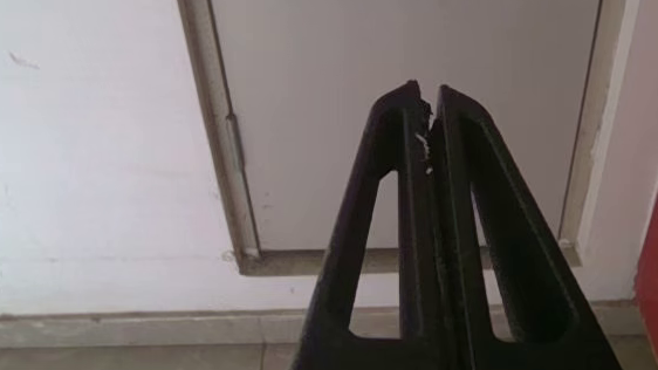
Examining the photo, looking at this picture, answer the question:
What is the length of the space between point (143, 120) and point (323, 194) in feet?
0.998

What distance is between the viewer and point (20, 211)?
4.036 ft

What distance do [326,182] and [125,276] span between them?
0.405m

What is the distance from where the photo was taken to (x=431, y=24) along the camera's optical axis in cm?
99.3

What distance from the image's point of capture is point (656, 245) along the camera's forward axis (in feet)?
3.745

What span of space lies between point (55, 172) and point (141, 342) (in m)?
0.406

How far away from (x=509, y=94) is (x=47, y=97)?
2.124 ft

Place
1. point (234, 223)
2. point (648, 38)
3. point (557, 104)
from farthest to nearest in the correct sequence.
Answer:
point (234, 223) > point (557, 104) > point (648, 38)

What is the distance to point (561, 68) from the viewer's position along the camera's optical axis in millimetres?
1031

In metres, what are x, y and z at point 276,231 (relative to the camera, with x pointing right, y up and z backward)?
(-0.086, -0.074, -1.283)

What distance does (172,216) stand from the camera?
1.223 m

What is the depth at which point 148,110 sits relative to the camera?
3.532 feet

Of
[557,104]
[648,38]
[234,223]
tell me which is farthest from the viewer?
[234,223]

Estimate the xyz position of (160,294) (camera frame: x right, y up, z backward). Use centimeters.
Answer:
(-29.4, -18.9, -136.2)

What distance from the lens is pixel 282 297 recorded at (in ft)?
4.437

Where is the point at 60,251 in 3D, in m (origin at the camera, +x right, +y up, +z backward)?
(-0.447, -0.108, -1.293)

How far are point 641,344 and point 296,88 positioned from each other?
2.515 ft

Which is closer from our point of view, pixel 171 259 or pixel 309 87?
pixel 309 87

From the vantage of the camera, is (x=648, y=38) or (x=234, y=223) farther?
(x=234, y=223)

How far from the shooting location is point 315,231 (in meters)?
1.275

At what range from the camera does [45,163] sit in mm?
1158

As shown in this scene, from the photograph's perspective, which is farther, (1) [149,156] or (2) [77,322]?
(2) [77,322]
